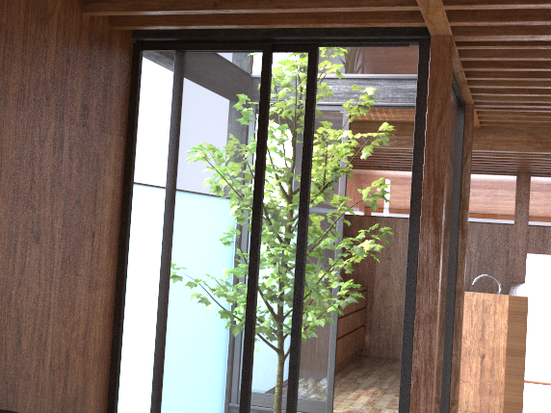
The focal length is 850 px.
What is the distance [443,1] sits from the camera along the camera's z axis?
3524 mm

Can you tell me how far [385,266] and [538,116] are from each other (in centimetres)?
345

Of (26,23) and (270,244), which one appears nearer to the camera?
(26,23)

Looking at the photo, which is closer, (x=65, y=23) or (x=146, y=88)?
(x=65, y=23)

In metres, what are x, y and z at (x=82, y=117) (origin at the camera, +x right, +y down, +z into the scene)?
(-0.92, -0.42, 4.02)

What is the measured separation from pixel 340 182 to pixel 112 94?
7.88 ft

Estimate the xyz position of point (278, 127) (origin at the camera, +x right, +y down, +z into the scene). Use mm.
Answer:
(16, -401, 4333)

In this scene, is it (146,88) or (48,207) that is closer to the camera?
(48,207)

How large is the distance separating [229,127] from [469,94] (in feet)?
6.60

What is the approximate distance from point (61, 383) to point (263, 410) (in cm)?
101

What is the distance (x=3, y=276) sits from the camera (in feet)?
11.4

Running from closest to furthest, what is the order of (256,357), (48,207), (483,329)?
(48,207), (256,357), (483,329)

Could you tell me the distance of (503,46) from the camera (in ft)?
13.8

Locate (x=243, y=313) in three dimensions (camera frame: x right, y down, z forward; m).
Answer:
(-0.16, 0.54, 4.29)

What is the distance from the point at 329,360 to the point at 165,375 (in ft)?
6.92

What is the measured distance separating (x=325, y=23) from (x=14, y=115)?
4.80 feet

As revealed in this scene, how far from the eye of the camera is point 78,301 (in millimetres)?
4089

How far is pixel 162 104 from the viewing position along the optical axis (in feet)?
14.6

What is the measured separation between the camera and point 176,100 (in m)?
4.44

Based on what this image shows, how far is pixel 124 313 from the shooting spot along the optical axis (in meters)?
4.47

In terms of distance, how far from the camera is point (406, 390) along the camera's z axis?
408cm

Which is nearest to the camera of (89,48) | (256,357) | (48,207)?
(48,207)

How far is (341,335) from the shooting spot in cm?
817
